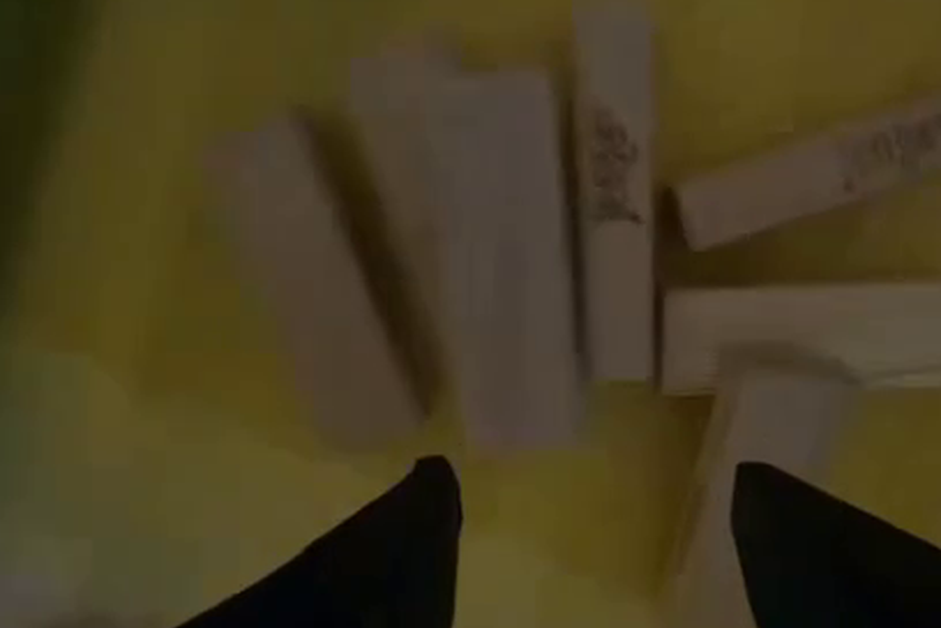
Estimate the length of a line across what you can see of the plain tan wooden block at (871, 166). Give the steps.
Physical size ≈ 1.5 cm
Edge pixels: (858, 123), (880, 193)
Apparent size = √((880 − 858)² + (193 − 123)²) = 73 px
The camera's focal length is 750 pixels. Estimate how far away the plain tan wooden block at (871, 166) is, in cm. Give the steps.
Distance from the camera = focal length × physical size ÷ apparent size = 750 × 1.5 ÷ 73 = 15.4 cm
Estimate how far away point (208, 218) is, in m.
0.180
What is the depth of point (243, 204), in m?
0.163
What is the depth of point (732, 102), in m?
0.172
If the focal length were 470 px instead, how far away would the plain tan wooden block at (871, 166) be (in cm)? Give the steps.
Distance from the camera = focal length × physical size ÷ apparent size = 470 × 1.5 ÷ 73 = 9.7 cm
